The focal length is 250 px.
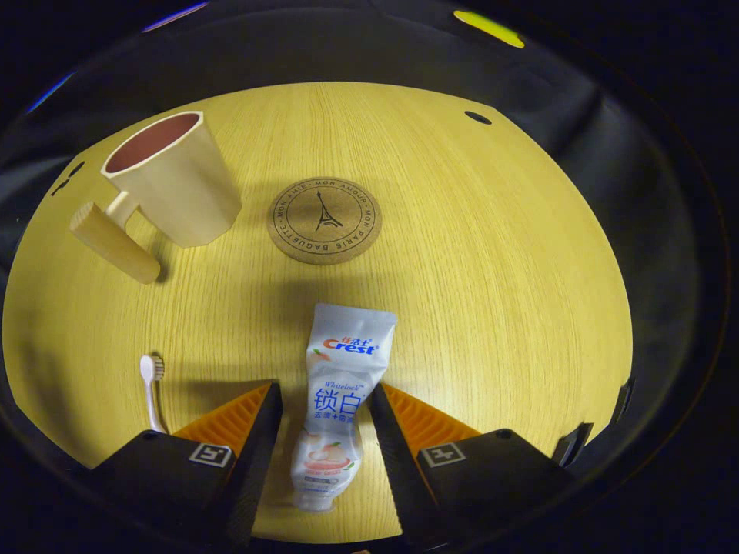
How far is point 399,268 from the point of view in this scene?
183 millimetres

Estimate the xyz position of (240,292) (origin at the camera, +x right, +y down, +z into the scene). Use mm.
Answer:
(-91, 12, 157)

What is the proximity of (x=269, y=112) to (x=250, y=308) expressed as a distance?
31.5 cm

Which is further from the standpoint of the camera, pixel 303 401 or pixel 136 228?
pixel 136 228

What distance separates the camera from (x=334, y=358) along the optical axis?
0.128 meters

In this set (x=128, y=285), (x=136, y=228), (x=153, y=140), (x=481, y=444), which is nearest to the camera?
(x=481, y=444)

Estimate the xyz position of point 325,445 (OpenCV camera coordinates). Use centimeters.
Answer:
(-1.9, 10.6, 10.5)

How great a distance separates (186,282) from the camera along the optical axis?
5.99 inches

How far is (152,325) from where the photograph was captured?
13.3cm

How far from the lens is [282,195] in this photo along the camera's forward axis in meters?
0.194

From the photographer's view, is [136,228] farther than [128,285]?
Yes

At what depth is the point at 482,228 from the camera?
21.5 centimetres

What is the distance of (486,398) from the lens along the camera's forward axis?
0.154m

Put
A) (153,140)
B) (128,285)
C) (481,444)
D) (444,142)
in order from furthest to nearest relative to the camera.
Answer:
(444,142)
(128,285)
(153,140)
(481,444)

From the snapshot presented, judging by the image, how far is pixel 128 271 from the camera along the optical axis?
0.103 m

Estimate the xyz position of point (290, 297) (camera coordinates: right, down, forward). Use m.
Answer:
(-0.054, 0.016, 0.162)

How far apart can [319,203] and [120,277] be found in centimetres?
20.4

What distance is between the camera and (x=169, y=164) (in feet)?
0.301

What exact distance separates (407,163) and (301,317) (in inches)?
8.08

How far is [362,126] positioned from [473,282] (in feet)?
0.802

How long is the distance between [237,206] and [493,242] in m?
0.232

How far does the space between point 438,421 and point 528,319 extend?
144 mm

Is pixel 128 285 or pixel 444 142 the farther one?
pixel 444 142
